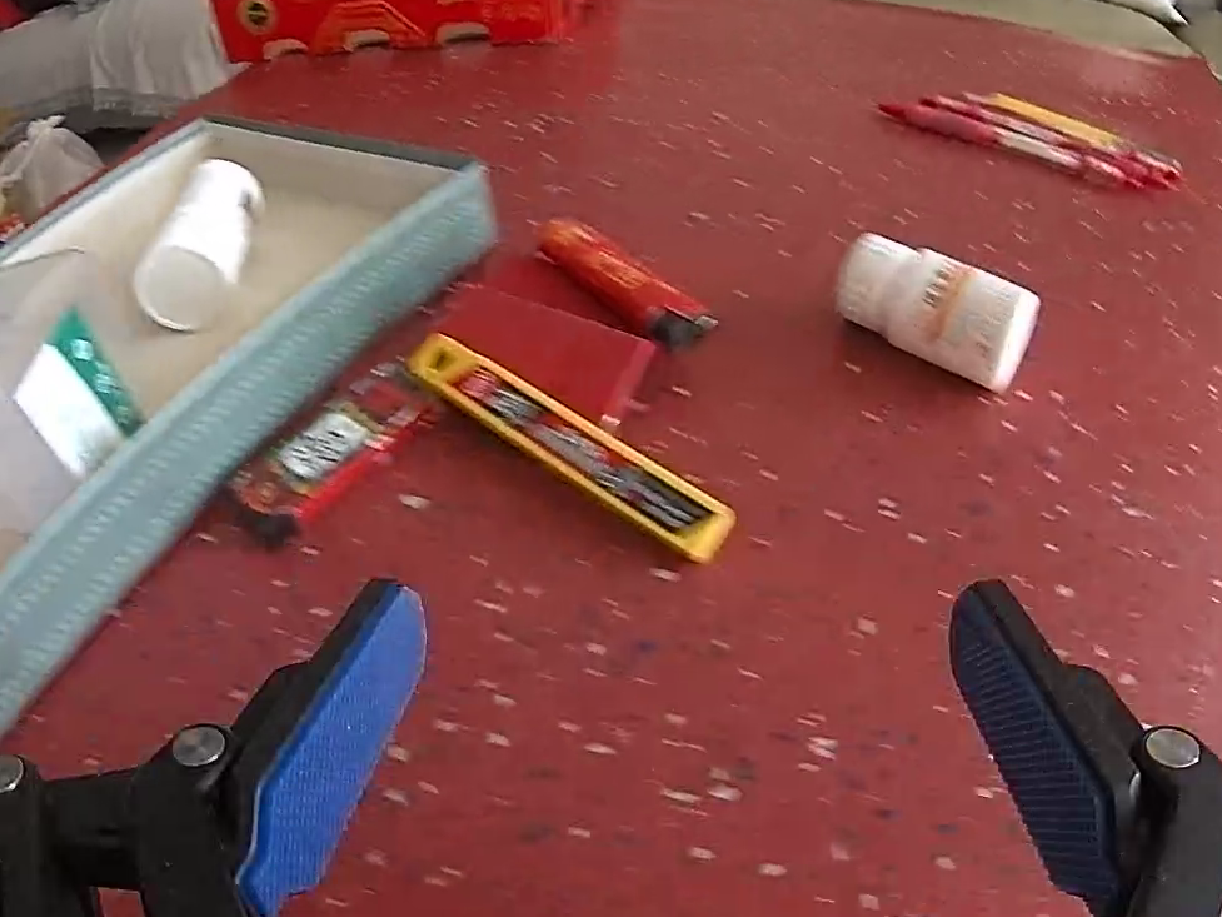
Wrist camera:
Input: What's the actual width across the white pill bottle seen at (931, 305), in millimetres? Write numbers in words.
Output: Thirty-one millimetres
